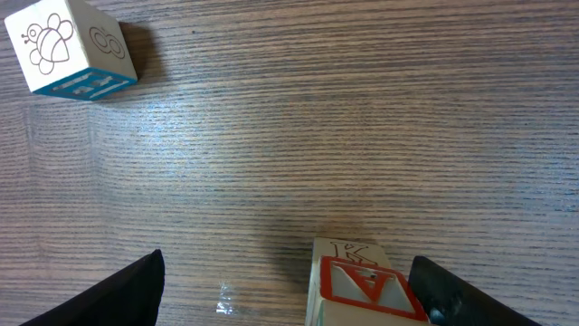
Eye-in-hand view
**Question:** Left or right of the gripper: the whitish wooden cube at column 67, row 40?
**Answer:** Left

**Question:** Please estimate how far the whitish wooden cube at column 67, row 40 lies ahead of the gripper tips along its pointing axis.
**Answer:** Around 0.048 metres

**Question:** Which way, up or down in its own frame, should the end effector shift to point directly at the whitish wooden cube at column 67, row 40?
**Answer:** Up

